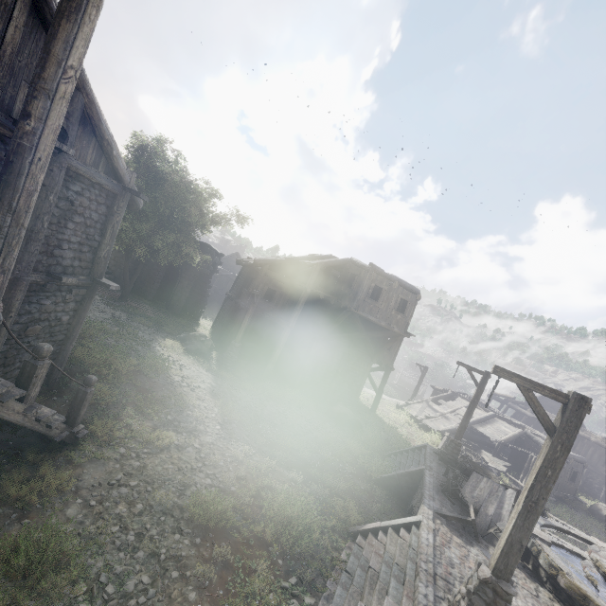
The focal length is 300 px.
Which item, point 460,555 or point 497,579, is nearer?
point 497,579

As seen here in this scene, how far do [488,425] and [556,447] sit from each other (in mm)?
23535

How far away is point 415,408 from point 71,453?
87.4 feet

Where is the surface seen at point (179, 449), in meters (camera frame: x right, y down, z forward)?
(-3.86, 4.57, 9.47)

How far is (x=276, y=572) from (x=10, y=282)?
875 centimetres

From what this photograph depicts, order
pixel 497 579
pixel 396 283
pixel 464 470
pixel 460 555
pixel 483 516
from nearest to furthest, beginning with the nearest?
1. pixel 497 579
2. pixel 460 555
3. pixel 483 516
4. pixel 464 470
5. pixel 396 283

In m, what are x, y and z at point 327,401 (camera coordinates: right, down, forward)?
(1.66, 6.79, 20.78)

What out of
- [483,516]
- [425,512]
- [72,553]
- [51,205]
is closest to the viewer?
[72,553]

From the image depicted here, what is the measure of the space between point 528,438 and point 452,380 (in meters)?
49.6

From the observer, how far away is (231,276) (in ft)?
135

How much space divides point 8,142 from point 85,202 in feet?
7.39

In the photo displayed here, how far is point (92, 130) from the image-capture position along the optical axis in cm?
737

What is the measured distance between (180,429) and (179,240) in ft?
47.9

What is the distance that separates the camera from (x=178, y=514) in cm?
718

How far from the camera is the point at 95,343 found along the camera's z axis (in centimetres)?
1158

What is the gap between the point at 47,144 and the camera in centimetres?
416

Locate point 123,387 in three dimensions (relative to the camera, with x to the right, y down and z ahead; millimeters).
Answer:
(-6408, 3026, 10820)

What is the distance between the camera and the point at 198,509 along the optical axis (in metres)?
7.42

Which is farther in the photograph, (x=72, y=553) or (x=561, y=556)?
(x=561, y=556)

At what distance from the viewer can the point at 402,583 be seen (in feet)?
21.2

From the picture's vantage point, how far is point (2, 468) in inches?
249

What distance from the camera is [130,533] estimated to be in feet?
20.4

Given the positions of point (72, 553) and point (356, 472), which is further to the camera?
point (356, 472)
